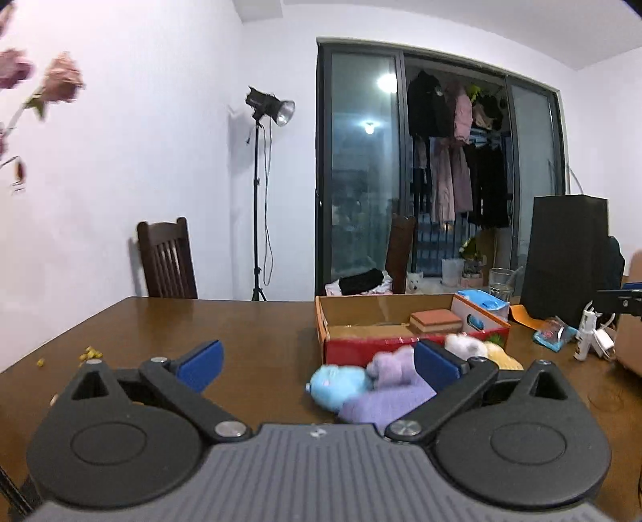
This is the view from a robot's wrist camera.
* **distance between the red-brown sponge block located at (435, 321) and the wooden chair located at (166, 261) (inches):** 36
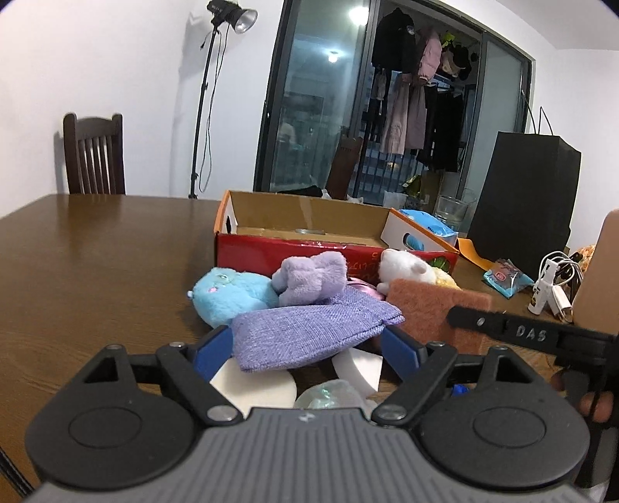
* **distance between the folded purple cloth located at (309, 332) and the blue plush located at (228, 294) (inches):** 4
